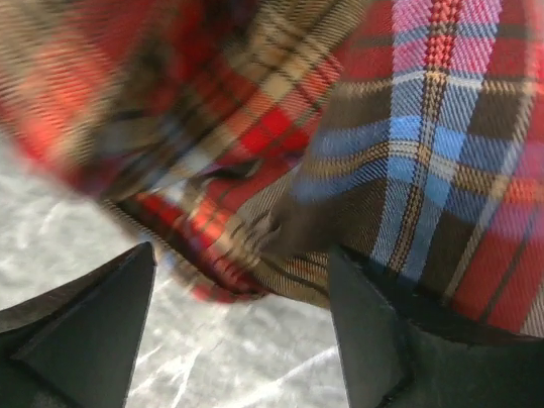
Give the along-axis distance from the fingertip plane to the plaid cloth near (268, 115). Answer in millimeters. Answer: Still 24 mm.
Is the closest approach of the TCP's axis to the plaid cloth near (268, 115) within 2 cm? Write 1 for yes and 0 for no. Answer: 0
